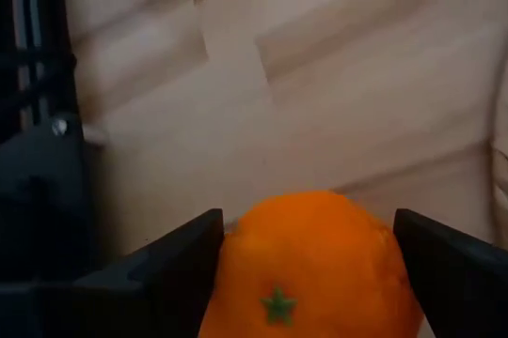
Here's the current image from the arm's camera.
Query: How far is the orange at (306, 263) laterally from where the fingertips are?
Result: Left 4 millimeters
